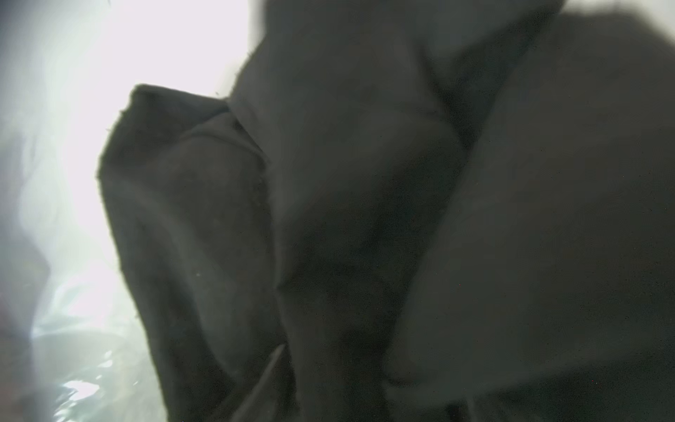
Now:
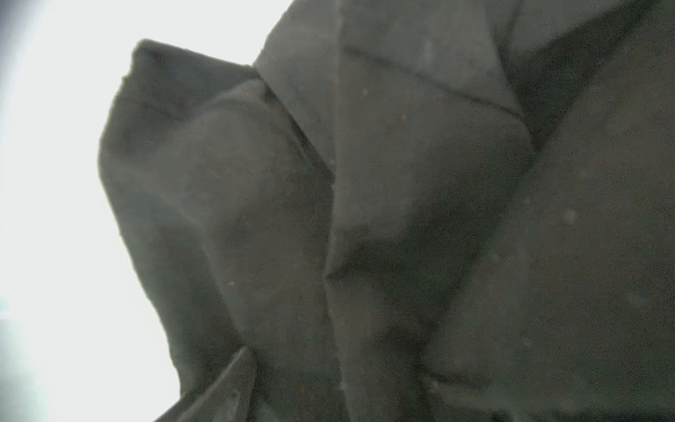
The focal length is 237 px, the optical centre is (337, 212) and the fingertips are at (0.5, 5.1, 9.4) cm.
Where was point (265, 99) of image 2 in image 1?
[234, 126]
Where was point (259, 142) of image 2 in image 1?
[229, 159]
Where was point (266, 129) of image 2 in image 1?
[235, 148]
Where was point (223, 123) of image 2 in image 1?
[200, 145]
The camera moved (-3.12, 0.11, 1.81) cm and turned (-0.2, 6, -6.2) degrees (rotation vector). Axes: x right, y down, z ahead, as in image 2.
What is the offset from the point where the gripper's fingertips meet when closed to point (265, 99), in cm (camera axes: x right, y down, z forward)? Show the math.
Same point in image 1: (234, 126)
Lens distortion: small
Corrected for the turn = (234, 126) rotated by (0.2, -6, 6.2) degrees = (214, 108)
Disparity in x = 214 - 265 = -51 px
Pixels from centre = 214 - 337 = -123 px
Depth = (focal length × move right - pixels from centre × move ahead) / disparity = (237 × (-3.12) - (-123) × 1.81) / (-51) = (-739.44 - (-222.63)) / (-51) = -516.81 / (-51) = 10.1 cm
Right of the camera ≈ -3.1 cm
Down from the camera ≈ -4.5 cm
Offset = (right, down, depth) - fingertips = (-3.1, -4.5, 10.1) - (0.5, 5.1, 9.4) = (-3.6, -9.6, 0.7) cm
Between the fingers? no
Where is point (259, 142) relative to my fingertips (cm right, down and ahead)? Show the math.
Same point in image 1: (229, 159)
Lens distortion: small
Corrected for the turn = (229, 159) rotated by (0.2, -6, 6.2) degrees = (204, 142)
Disparity in x = 204 - 259 = -55 px
Pixels from centre = 204 - 337 = -133 px
Depth = (focal length × move right - pixels from centre × move ahead) / disparity = (237 × (-3.12) - (-133) × 1.81) / (-55) = (-739.44 - (-240.73)) / (-55) = -498.71 / (-55) = 9.1 cm
Right of the camera ≈ -3.0 cm
Down from the camera ≈ -2.5 cm
Offset = (right, down, depth) - fingertips = (-3.0, -2.5, 9.1) - (0.5, 5.1, 9.4) = (-3.5, -7.6, -0.3) cm
Between the fingers? no
